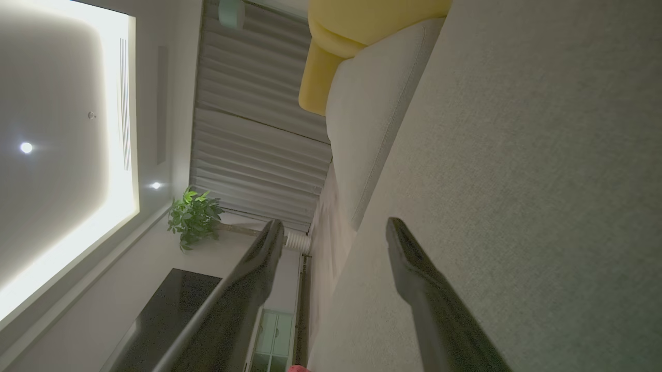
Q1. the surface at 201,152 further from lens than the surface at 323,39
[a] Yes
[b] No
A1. a

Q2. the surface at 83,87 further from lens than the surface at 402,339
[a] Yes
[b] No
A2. a

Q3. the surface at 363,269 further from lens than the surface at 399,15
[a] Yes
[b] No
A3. b

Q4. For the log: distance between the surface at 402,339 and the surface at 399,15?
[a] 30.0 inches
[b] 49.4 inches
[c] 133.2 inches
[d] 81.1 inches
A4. a

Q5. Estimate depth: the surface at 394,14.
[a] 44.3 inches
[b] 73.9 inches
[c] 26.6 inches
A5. c

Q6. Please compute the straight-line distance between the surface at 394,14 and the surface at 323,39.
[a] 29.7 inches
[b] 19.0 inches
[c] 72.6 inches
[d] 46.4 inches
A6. d

